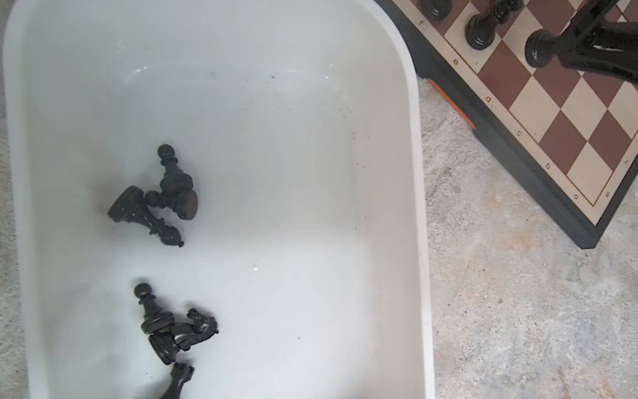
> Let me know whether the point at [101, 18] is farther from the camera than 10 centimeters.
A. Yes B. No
A. Yes
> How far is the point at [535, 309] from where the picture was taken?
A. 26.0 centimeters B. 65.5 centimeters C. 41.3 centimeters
A. 26.0 centimeters
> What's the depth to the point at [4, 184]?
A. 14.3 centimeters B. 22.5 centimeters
B. 22.5 centimeters
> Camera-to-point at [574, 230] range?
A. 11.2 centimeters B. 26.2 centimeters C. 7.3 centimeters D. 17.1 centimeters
B. 26.2 centimeters
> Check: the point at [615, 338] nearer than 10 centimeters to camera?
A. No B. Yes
A. No
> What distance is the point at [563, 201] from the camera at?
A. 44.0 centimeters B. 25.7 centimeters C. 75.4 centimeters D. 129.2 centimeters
B. 25.7 centimeters
